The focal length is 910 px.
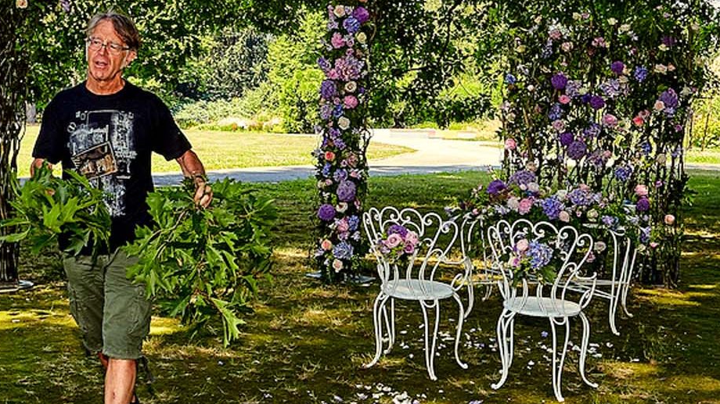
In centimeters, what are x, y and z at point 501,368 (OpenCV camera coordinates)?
(97, 117, 663)

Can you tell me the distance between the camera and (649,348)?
7.47m

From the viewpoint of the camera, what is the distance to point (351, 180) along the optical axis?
356 inches

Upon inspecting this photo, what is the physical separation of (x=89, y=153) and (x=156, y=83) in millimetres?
33824

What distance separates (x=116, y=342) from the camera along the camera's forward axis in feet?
13.5

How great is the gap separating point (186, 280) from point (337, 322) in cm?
402

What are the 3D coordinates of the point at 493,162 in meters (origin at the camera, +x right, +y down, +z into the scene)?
(4.02, -1.21, 28.85)

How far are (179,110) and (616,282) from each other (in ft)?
147

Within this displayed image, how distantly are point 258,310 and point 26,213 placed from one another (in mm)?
4367

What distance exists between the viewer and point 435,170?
83.8 ft

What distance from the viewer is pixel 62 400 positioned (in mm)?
5369

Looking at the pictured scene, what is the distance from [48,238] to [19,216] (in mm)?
160

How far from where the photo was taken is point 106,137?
417cm

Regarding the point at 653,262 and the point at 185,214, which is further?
the point at 653,262

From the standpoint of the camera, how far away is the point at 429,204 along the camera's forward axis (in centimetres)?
1634

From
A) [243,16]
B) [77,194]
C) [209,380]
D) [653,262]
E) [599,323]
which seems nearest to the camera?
[77,194]

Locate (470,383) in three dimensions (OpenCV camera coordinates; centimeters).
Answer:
(72, 120, 626)

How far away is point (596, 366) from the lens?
6.88m

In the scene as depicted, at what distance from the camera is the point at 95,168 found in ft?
13.5

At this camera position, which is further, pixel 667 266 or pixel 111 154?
pixel 667 266

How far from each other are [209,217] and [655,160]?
20.3 feet

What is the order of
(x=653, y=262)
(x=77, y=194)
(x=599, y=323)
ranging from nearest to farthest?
(x=77, y=194), (x=599, y=323), (x=653, y=262)

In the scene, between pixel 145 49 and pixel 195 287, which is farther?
pixel 145 49
